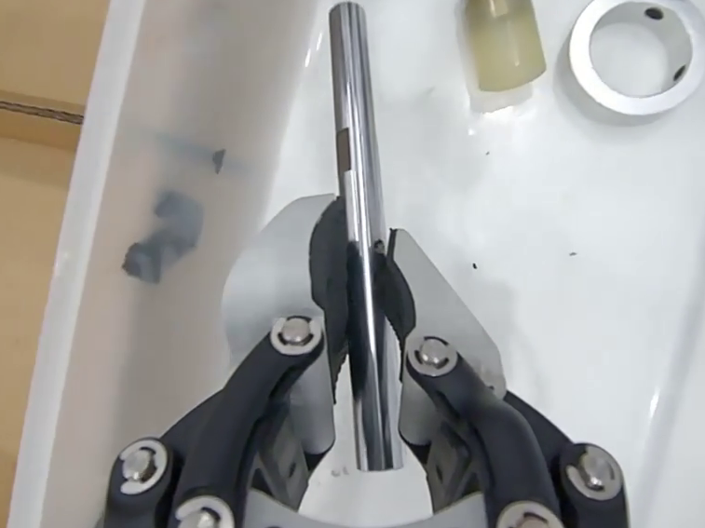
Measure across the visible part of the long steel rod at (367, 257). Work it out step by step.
True size ≈ 13.2 cm
Edge pixels: (352, 2), (380, 469)
Size in pixels = √((380 − 352)² + (469 − 2)²) = 468 px
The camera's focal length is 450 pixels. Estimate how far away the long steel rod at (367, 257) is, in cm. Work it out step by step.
Distance from the camera = focal length × true size ÷ size in pixels = 450 × 13.2 ÷ 468 = 12.7 cm
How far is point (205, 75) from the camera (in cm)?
13.6
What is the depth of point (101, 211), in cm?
10.7
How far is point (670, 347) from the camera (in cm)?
16.8
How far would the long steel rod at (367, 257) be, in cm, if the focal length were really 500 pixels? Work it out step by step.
Distance from the camera = focal length × true size ÷ size in pixels = 500 × 13.2 ÷ 468 = 14.1 cm
